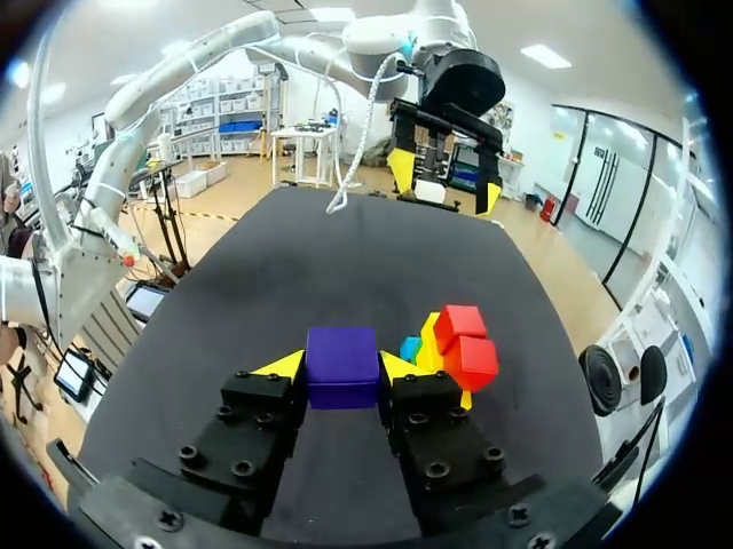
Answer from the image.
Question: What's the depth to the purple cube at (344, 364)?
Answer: 9.0 cm

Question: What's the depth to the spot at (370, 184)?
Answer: 308.0 cm

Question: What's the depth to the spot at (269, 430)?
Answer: 5.6 cm

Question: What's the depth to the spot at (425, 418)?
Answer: 6.2 cm

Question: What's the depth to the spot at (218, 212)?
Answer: 210.7 cm

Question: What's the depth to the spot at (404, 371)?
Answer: 8.5 cm

